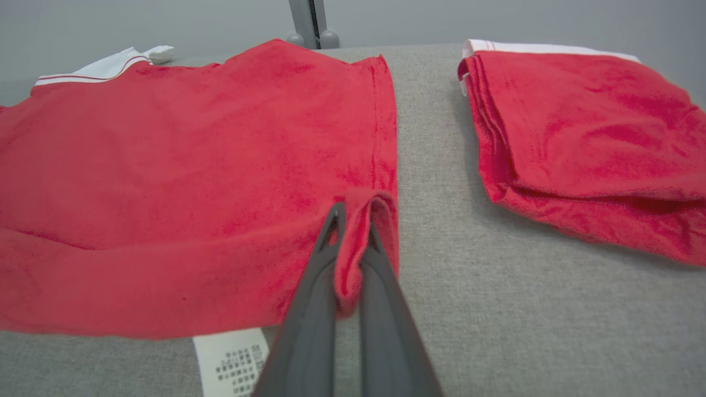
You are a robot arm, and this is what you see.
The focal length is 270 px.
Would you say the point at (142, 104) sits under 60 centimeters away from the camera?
yes

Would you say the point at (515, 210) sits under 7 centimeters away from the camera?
no

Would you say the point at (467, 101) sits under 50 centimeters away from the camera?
yes

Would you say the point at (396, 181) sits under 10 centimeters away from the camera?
no

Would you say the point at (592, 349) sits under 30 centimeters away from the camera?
yes

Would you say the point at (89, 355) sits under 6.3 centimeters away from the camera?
no

